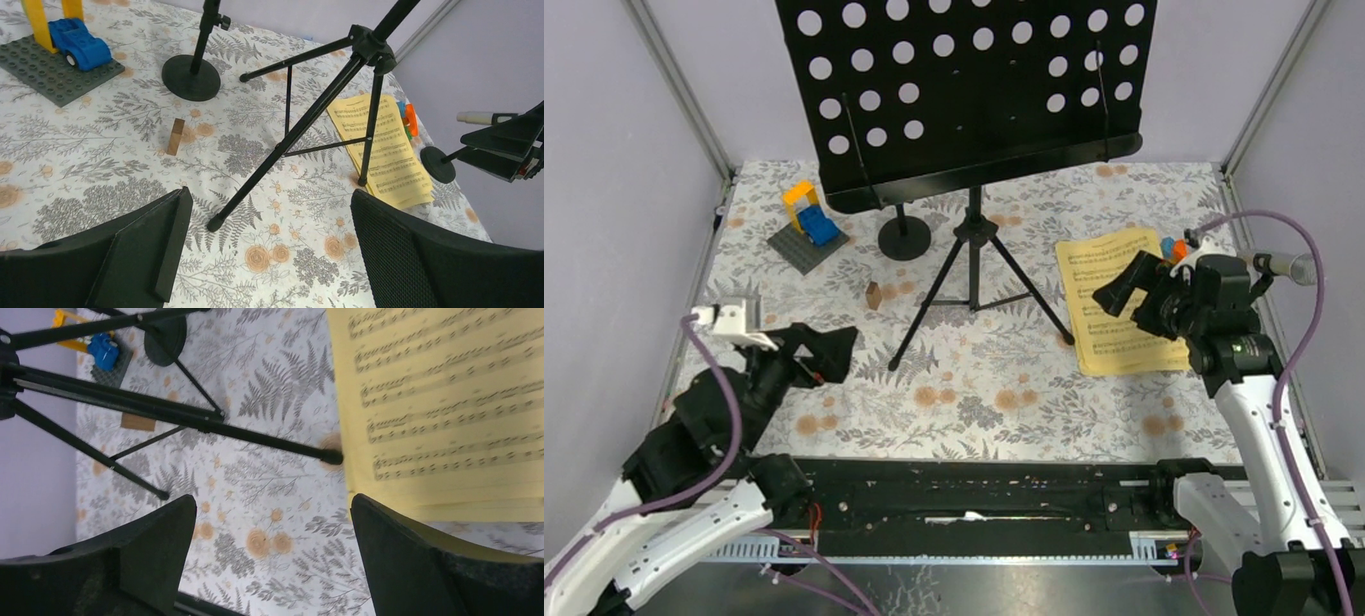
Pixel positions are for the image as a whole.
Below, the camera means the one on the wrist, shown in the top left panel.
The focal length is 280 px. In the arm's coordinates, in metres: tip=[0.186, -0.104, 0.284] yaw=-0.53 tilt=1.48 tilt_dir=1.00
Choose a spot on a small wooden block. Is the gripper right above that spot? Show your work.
Small wooden block: pixel (174, 136)
Going straight down, the gripper lands at: (183, 279)
Error right in the picture ≈ -0.054 m
Error up in the picture ≈ 0.183 m
Picture right, in the arm's axes = (cos(yaw), sin(yaw)) = (cos(-0.53), sin(-0.53)) = (0.863, -0.506)
Picture up, in the arm's axes = (-sin(yaw), cos(yaw)) = (0.506, 0.863)
Move = error right × picture right + error up × picture up = -0.054 × (0.863, -0.506) + 0.183 × (0.506, 0.863) = (0.046, 0.185) m
New position = tip + move = (0.186, -0.104) + (0.046, 0.185) = (0.232, 0.081) m
Distance to move = √(0.046² + 0.185²) = 0.191 m
Lined up (within 0.02 m)? 0.191 ≥ 0.02, so no
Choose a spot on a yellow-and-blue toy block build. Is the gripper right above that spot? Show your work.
Yellow-and-blue toy block build: pixel (87, 51)
Going straight down, the gripper lands at: (183, 279)
Error right in the picture ≈ -0.209 m
Error up in the picture ≈ 0.305 m
Picture right, in the arm's axes = (cos(yaw), sin(yaw)) = (cos(-0.53), sin(-0.53)) = (0.863, -0.506)
Picture up, in the arm's axes = (-sin(yaw), cos(yaw)) = (0.506, 0.863)
Move = error right × picture right + error up × picture up = -0.209 × (0.863, -0.506) + 0.305 × (0.506, 0.863) = (-0.026, 0.369) m
New position = tip + move = (0.186, -0.104) + (-0.026, 0.369) = (0.160, 0.265) m
Distance to move = √((-0.026)² + 0.369²) = 0.370 m
Lined up (within 0.02 m)? 0.370 ≥ 0.02, so no
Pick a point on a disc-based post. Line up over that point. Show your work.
Disc-based post: pixel (190, 77)
Going straight down, the gripper lands at: (183, 279)
Error right in the picture ≈ -0.052 m, after correcting for the viewing angle (in raw pixels, the point is right of the landing spot)
Error up in the picture ≈ 0.350 m
Picture right, in the arm's axes = (cos(yaw), sin(yaw)) = (cos(-0.53), sin(-0.53)) = (0.863, -0.506)
Picture up, in the arm's axes = (-sin(yaw), cos(yaw)) = (0.506, 0.863)
Move = error right × picture right + error up × picture up = -0.052 × (0.863, -0.506) + 0.350 × (0.506, 0.863) = (0.132, 0.328) m
New position = tip + move = (0.186, -0.104) + (0.132, 0.328) = (0.318, 0.224) m
Distance to move = √(0.132² + 0.328²) = 0.354 m
Lined up before the move (within 0.02 m)? 0.354 ≥ 0.02, so no
